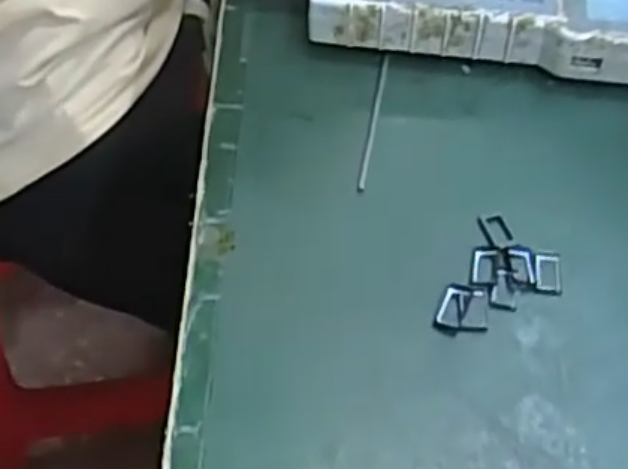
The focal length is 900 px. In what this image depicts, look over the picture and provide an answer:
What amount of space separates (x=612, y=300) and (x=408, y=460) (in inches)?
4.46

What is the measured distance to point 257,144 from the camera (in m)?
0.43

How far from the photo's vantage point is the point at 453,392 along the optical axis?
35.0cm

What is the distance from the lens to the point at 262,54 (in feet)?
1.52

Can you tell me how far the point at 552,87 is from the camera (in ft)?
1.48

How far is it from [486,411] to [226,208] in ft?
0.47

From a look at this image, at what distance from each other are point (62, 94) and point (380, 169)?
0.30 metres

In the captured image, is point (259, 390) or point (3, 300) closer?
point (259, 390)

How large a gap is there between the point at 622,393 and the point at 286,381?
131mm

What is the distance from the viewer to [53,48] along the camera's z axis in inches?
24.63

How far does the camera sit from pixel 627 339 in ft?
1.20

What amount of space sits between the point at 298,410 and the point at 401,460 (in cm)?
4.3

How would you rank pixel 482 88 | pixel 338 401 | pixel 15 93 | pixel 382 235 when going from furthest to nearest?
pixel 15 93
pixel 482 88
pixel 382 235
pixel 338 401

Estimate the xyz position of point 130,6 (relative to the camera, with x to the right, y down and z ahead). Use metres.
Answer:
(-0.132, -0.165, 0.651)

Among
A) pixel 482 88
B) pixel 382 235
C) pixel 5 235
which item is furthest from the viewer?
pixel 5 235

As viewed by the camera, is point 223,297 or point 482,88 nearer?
point 223,297

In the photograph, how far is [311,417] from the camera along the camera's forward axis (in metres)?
0.34

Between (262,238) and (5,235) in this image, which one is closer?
(262,238)

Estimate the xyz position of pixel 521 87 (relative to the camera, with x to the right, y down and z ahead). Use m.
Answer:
(0.105, -0.075, 0.450)

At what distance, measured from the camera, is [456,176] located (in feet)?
1.35

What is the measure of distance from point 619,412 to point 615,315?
44mm

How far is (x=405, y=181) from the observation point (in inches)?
16.34

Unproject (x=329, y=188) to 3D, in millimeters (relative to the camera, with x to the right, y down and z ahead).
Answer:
(7, -21, 413)
